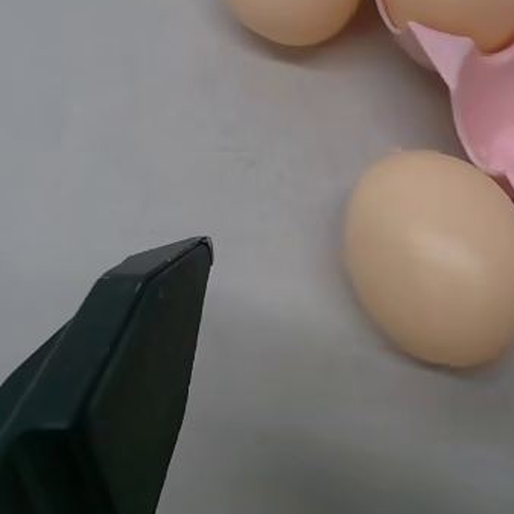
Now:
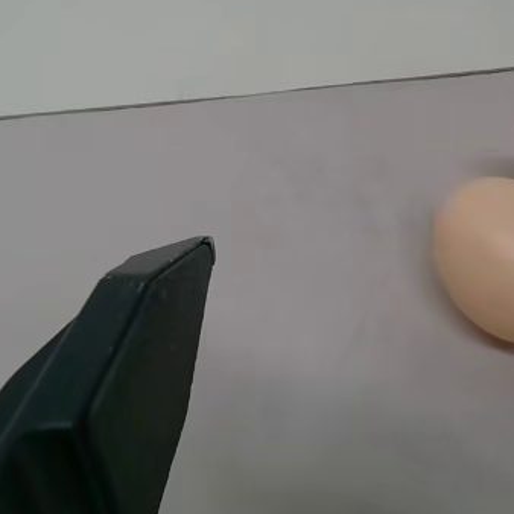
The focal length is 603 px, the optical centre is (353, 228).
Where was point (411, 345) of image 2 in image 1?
[205, 54]
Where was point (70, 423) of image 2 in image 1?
on the gripper
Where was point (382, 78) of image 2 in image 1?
out of view
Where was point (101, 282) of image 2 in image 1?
on the gripper
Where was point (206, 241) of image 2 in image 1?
on the gripper
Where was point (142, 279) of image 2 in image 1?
on the gripper
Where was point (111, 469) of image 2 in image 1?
on the gripper
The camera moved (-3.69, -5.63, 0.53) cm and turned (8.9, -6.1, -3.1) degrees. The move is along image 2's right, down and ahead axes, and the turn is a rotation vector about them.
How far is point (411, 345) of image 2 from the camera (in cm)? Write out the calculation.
In image 1: (205, 54)
Lens distortion: small
Without the rotation = (205, 54) rotated by (-8.9, 6.1, 3.1) degrees = (282, 149)
Shift in y = 149 - 345 = -196 px
Pixels from centre = 149 - 228 = -79 px
Depth = (focal length × move down - pixels from centre × move ahead) / shift = (603 × (-5.63) - (-79) × 0.53) / (-196) = (-3394.89 - (-41.87)) / (-196) = -3353.02 / (-196) = 17.1 cm
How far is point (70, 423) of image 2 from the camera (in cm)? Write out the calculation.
In image 1: it moves with the camera, so can't triangulate
Depth by eye ≈ 5.8 cm
